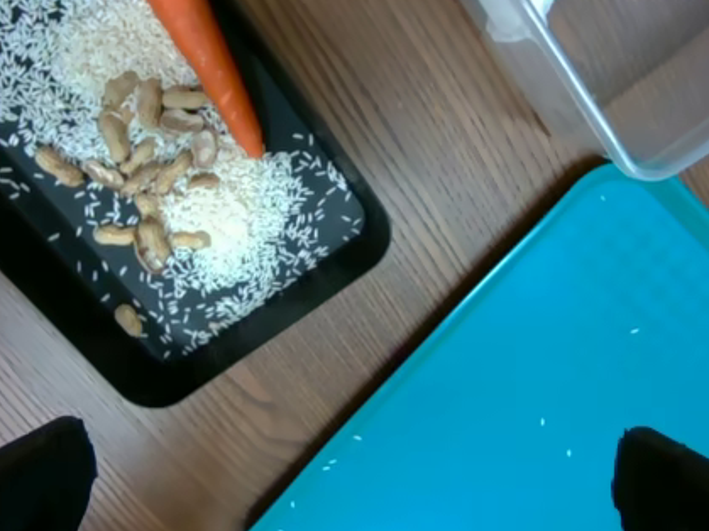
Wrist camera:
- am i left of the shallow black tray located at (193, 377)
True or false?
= false
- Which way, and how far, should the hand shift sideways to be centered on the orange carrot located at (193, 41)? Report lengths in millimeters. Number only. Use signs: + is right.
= -84
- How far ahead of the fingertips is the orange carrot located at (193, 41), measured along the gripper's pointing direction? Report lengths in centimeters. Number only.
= 23.4
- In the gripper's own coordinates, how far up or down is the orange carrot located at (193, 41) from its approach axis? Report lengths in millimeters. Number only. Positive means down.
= -46
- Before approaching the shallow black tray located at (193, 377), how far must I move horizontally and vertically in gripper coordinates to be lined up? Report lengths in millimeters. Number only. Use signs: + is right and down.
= [-103, 154]
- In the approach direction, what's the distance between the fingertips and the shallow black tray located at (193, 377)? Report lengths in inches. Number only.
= 8.2
